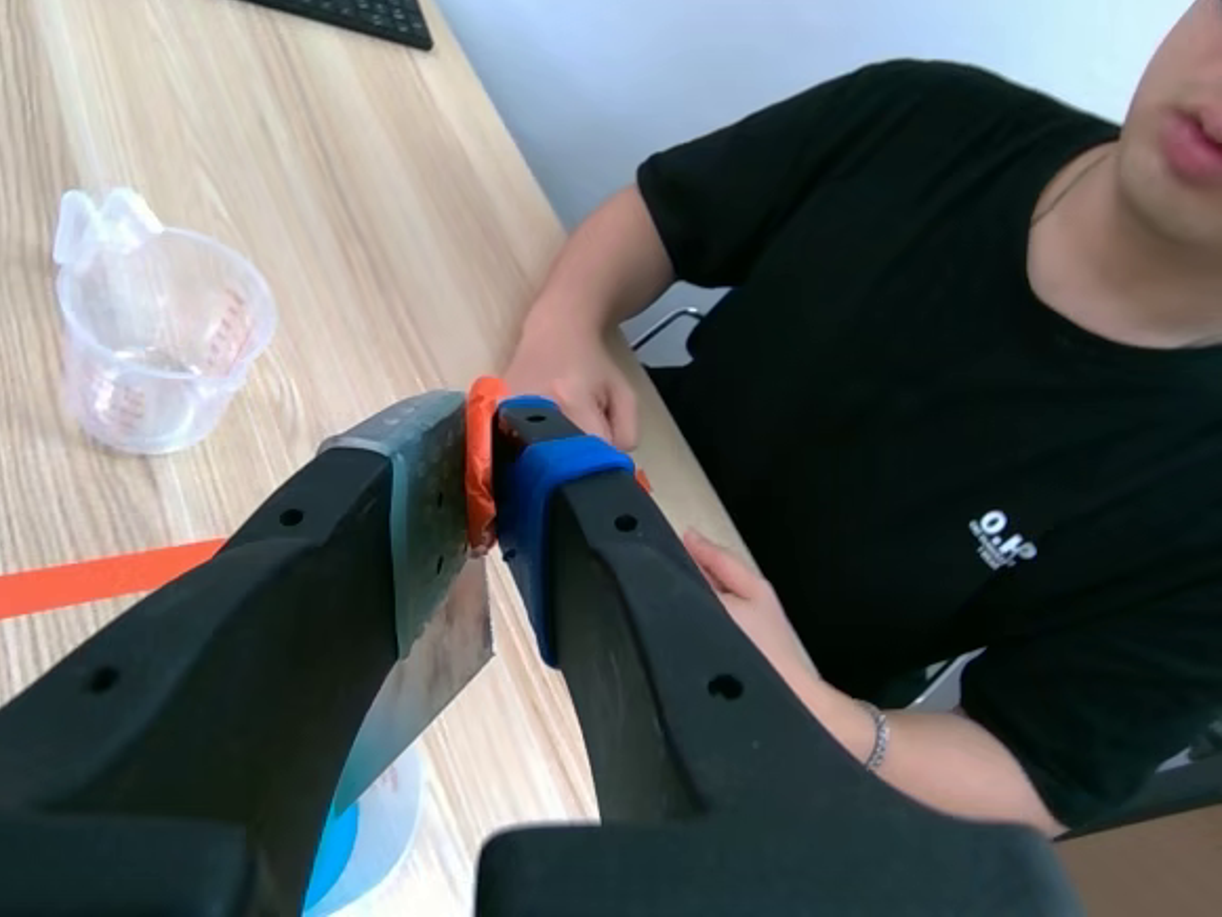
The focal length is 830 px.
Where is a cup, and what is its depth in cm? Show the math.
Position in the image: (167, 316)
Edge pixels: (76, 418), (188, 232)
Size in the image = √((188 - 76)² + (418 - 232)²) = 217 px
Physical size ≈ 10.5 cm
Depth = focal length × physical size / size in the image = 830 × 10.5 / 217 = 40.2 cm
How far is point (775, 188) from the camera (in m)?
0.634
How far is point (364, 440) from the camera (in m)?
0.105
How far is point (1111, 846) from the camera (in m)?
1.160
